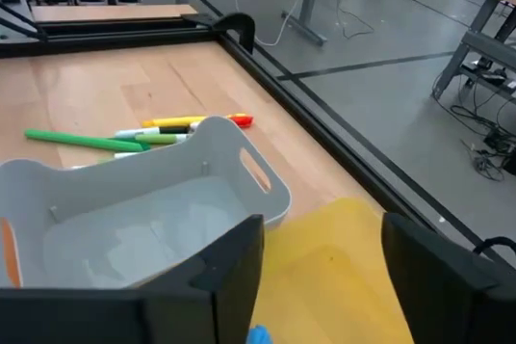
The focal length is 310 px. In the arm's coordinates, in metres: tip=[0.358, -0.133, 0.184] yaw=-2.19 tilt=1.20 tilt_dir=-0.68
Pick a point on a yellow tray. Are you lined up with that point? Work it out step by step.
Yellow tray: pixel (325, 299)
Going straight down, the gripper lands: below the picture
Gap right in the picture ≈ 0.051 m
Gap up in the picture ≈ 0.065 m
Picture right, in the arm's axes = (cos(yaw), sin(yaw)) = (cos(-2.19), sin(-2.19)) = (-0.580, -0.814)
Picture up, in the arm's axes = (-sin(yaw), cos(yaw)) = (0.814, -0.580)
Move = gap right * picture right + gap up * picture up = 0.051 * (-0.580, -0.814) + 0.065 * (0.814, -0.580) = (0.023, -0.079) m
Target = tip + move = (0.358, -0.133) + (0.023, -0.079) = (0.381, -0.212) m
Length of the move = sqrt(0.023^2 + (-0.079)^2) = 0.082 m
Lined up (within 0.02 m)? 0.082 >= 0.02, so no
